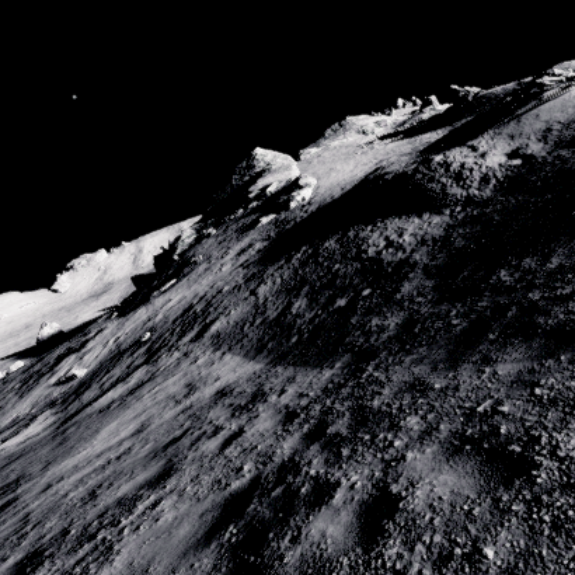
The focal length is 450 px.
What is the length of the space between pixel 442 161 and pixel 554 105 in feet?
19.5

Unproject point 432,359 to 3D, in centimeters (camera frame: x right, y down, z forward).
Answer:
(204, 99, 676)

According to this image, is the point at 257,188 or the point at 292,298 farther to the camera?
the point at 257,188

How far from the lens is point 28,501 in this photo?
905 centimetres

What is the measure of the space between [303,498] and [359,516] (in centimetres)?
89

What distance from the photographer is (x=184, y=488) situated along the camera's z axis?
629cm

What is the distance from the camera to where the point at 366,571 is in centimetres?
322

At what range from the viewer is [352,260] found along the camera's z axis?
17.6 m

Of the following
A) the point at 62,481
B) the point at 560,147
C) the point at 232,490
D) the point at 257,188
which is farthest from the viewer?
the point at 257,188

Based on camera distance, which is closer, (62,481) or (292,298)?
(62,481)

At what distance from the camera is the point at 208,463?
271 inches

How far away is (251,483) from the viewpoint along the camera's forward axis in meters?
5.57

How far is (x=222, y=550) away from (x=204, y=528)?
0.64m

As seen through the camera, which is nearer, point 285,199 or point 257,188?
point 285,199

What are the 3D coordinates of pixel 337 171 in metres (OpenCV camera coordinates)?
(5.70, -13.79, 52.16)

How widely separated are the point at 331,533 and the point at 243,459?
282 centimetres

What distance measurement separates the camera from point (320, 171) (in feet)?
186

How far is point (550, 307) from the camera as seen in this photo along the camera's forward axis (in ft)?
20.3

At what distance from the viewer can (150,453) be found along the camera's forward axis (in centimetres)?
874

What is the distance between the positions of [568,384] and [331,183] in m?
44.0

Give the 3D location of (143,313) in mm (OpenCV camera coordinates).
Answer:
(-10477, 1757, 32091)

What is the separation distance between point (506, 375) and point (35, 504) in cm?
852

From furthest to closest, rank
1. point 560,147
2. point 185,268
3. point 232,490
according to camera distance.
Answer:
point 185,268
point 560,147
point 232,490
